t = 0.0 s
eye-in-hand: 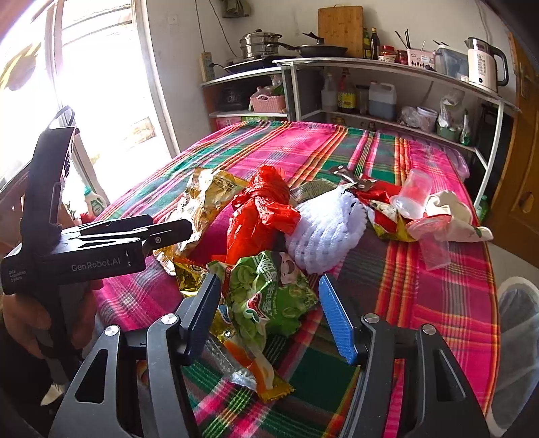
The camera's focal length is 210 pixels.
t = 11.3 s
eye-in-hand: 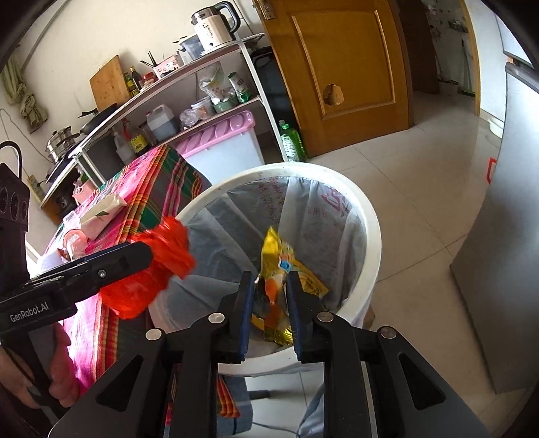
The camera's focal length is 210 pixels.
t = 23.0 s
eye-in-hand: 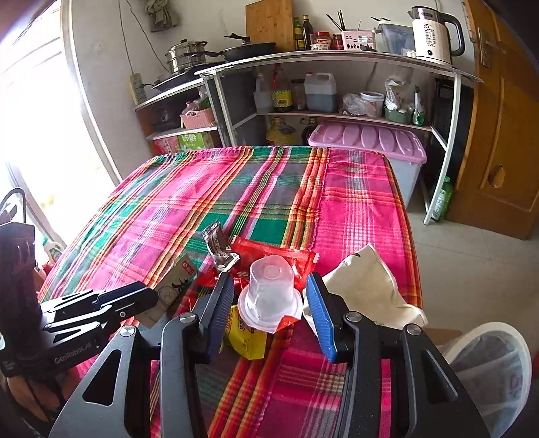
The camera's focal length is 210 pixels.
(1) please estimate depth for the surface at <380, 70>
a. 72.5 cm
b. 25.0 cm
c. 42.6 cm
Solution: a.
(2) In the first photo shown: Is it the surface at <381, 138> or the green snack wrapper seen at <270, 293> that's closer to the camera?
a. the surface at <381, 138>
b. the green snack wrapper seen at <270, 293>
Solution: b.
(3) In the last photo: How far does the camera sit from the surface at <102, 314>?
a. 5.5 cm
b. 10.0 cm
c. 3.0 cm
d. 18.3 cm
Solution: b.
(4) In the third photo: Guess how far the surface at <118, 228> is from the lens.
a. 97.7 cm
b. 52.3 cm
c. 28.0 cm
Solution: c.
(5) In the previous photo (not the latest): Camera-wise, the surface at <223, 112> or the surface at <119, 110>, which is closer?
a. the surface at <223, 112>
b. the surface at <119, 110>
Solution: b.
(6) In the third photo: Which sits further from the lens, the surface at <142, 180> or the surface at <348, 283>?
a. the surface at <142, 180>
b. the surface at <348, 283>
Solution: a.
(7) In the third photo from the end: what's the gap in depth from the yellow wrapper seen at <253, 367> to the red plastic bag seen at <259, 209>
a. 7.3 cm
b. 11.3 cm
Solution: a.
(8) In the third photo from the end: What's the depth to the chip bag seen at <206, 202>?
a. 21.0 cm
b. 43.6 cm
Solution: a.
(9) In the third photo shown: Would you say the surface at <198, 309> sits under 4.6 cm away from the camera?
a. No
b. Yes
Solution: a.
